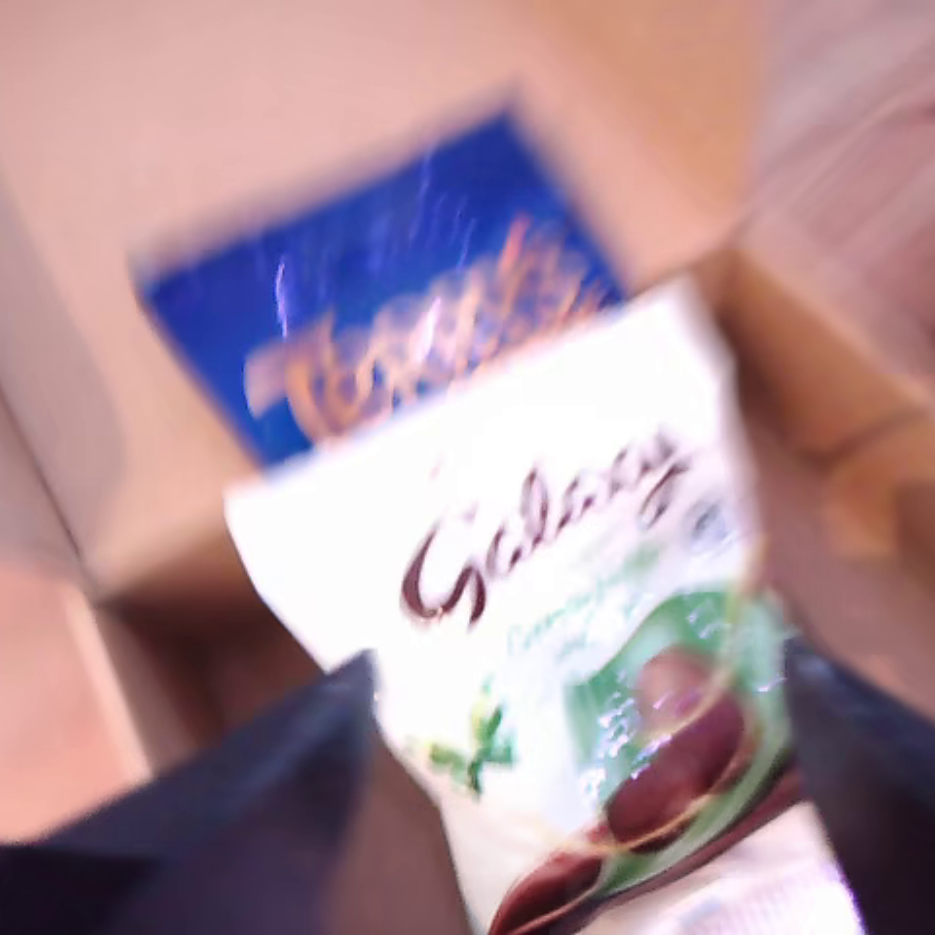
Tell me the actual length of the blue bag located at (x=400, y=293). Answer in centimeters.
roughly 10.4 cm
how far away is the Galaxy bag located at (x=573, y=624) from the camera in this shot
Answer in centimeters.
roughly 20.2 cm
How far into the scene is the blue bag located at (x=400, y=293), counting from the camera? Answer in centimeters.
roughly 21.6 cm
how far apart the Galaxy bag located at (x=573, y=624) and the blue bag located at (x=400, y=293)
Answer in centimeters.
roughly 9.1 cm
